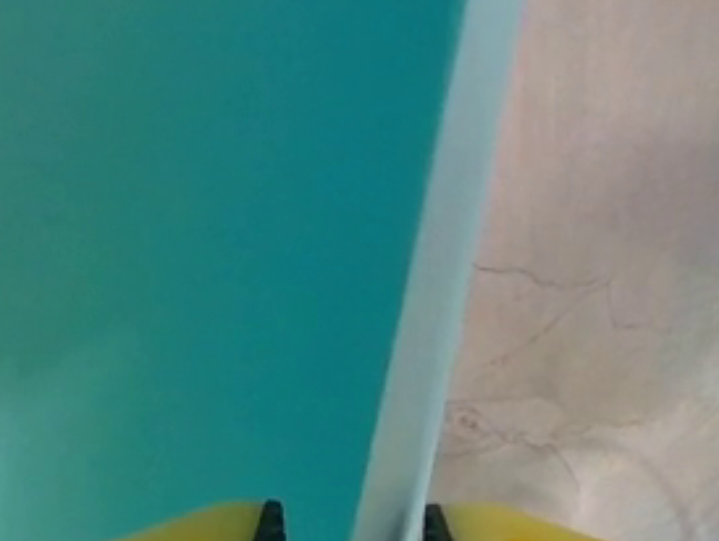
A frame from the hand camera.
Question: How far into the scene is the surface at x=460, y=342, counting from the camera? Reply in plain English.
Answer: The surface at x=460, y=342 sits about 7.2 in away.

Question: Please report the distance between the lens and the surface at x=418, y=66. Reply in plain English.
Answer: Roughly 5.6 in.

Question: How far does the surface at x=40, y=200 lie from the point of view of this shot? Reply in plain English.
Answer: I'd say 4.1 in.

